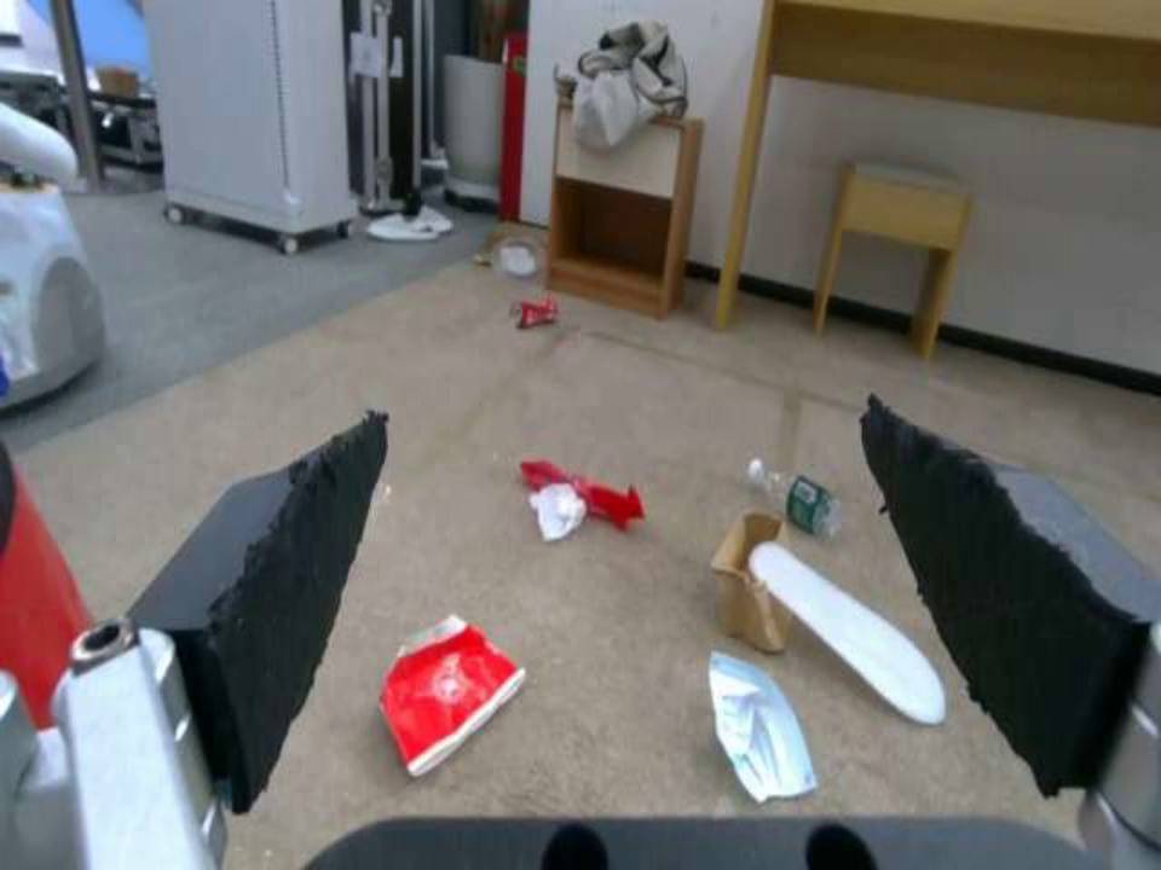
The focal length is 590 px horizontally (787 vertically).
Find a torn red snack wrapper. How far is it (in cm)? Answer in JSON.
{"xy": [606, 503], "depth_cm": 95.0}
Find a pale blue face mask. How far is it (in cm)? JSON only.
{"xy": [756, 720], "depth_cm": 65.5}
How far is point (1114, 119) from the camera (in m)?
1.642
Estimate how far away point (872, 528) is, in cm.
104.5
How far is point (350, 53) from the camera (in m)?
2.170
